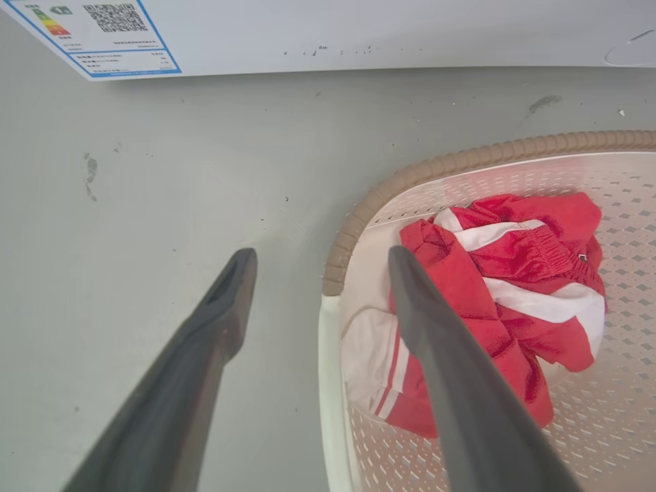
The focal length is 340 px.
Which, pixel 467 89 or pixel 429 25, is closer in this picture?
pixel 429 25

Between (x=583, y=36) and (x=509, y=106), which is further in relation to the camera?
(x=509, y=106)

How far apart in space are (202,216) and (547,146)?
29.0cm

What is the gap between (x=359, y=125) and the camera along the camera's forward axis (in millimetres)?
346

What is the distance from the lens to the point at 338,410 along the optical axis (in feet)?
0.553

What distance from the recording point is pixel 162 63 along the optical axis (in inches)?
10.94

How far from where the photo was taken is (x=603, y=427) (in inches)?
11.07

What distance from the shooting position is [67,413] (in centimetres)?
31.3

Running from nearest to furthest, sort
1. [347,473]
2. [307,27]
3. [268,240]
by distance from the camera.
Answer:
[347,473], [307,27], [268,240]

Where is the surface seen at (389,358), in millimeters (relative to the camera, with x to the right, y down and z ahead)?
(51, 94, 281)

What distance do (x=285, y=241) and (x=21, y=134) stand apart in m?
0.283

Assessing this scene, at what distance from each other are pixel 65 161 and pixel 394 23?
328 millimetres

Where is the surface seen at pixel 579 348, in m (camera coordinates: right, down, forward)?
(0.211, 0.086, 0.275)

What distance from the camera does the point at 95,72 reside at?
281 millimetres

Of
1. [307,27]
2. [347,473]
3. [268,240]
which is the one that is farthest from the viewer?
[268,240]

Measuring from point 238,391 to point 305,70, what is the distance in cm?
31.2

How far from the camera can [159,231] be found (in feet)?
1.070

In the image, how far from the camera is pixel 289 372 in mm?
330

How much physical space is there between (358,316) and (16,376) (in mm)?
331

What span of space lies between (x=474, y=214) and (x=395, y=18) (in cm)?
17.6

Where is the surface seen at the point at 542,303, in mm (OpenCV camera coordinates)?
(176, 48, 271)

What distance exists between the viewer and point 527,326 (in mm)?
275

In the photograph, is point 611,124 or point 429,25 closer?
point 429,25
